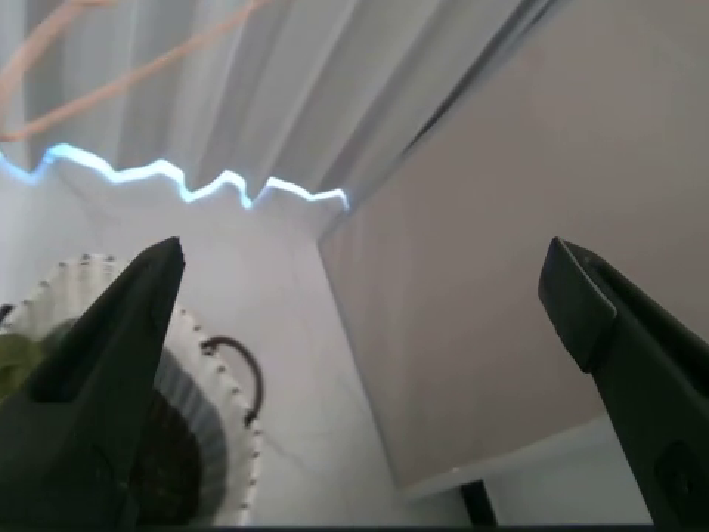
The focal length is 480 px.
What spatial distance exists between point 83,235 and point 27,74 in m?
0.399

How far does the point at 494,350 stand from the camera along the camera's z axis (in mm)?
1081

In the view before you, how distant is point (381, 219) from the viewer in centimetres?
139.3

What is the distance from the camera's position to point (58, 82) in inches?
41.53

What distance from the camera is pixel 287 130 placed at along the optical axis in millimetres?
1306

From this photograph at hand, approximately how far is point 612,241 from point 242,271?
3.067 feet

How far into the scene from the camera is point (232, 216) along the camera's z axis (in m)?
1.471

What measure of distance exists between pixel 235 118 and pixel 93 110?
1.142 feet

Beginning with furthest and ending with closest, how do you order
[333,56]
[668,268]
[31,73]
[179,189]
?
[179,189], [333,56], [31,73], [668,268]

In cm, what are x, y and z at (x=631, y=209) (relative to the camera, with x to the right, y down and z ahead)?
(50.0, -10.3, 89.4)

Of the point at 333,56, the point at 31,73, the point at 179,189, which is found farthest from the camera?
the point at 179,189

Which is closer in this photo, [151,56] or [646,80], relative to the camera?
[646,80]

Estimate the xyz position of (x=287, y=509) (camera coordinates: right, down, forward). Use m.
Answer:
(-0.159, 0.568, 1.108)

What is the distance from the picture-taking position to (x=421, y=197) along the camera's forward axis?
1277 mm

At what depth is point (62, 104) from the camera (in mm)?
1109

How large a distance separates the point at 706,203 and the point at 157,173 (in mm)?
1320

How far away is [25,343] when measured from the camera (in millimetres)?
571

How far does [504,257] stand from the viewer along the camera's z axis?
1.077m

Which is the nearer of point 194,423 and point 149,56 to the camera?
point 194,423

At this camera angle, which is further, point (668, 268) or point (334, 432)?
point (334, 432)

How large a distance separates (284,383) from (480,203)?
67.6 centimetres

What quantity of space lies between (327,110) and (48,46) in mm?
683

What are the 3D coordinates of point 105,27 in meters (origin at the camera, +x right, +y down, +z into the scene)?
(-0.529, -0.507, 0.982)
